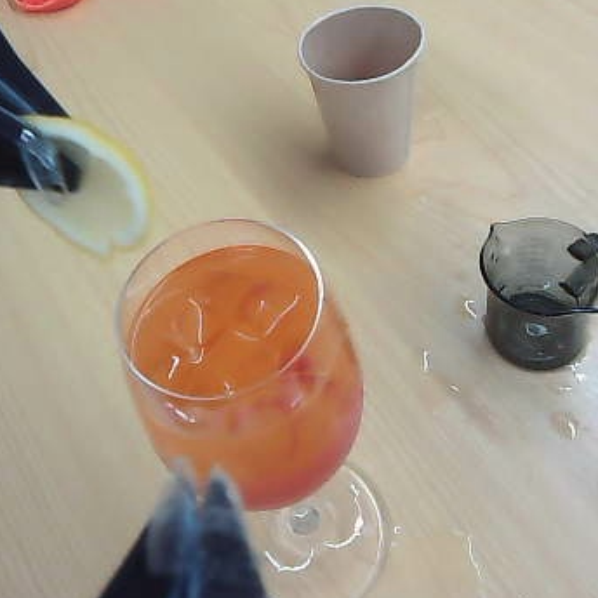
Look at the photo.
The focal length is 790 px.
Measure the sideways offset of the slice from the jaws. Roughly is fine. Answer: Left by 44 mm
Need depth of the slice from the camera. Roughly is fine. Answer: 220 mm
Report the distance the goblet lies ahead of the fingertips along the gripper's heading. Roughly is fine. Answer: 127 mm
